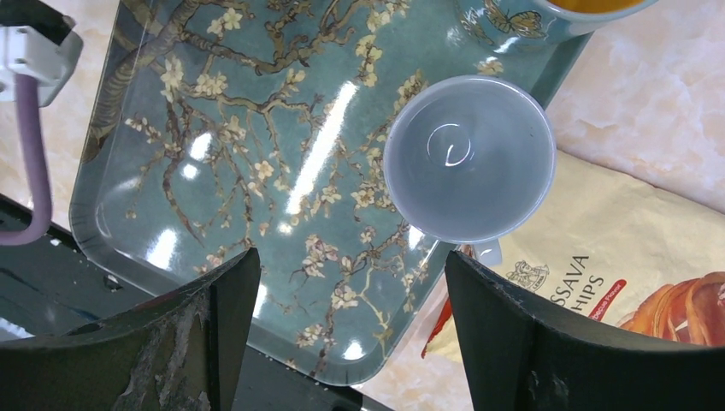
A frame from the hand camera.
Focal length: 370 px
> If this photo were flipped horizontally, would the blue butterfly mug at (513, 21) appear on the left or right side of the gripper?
left
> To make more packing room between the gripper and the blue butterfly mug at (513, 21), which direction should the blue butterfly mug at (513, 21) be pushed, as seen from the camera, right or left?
right
